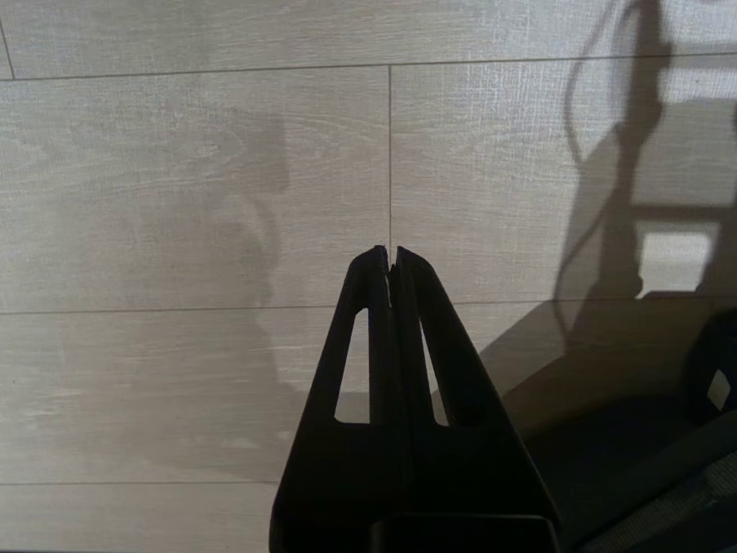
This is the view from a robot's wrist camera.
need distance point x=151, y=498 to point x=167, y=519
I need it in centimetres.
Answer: Just about 3.3 cm.
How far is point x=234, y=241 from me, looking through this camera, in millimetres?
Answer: Maybe 442 mm.
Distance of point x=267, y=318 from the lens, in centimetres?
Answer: Around 46.9 cm.
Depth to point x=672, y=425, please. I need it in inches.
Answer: 18.8 in.
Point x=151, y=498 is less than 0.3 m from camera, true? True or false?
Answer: false
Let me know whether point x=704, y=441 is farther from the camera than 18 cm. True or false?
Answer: true
